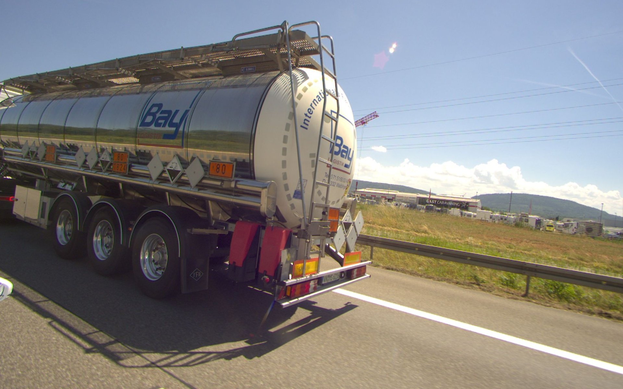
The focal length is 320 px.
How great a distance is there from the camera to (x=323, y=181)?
3266 mm

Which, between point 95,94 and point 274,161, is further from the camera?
point 95,94

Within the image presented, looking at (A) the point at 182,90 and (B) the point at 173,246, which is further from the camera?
(A) the point at 182,90

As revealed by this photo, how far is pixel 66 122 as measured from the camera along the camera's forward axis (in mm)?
6157

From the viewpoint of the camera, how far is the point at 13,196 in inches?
277

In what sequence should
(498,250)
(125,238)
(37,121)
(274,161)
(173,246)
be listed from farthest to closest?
(498,250) > (37,121) > (125,238) > (173,246) > (274,161)

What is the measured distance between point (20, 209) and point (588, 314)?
1229 centimetres

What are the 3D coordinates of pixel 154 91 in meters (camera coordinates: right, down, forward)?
(-2.93, -1.98, 5.92)

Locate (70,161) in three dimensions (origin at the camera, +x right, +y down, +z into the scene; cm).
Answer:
(-416, -69, 550)

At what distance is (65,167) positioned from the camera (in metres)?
5.80

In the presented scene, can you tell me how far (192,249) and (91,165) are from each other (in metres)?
3.09

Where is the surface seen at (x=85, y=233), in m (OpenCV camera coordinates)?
(-3.63, 0.46, 5.11)

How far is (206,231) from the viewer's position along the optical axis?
12.3 feet

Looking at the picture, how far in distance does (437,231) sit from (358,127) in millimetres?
14524

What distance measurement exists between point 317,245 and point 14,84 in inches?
378

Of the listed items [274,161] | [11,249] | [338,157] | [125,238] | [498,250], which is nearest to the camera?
[338,157]

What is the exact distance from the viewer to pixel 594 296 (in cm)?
906

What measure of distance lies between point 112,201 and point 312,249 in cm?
382

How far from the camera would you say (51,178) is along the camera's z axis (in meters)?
8.24

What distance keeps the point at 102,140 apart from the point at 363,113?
15.6ft

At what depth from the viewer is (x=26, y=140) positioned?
7134 millimetres

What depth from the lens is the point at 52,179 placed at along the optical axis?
24.0 feet

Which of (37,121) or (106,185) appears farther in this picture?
(37,121)
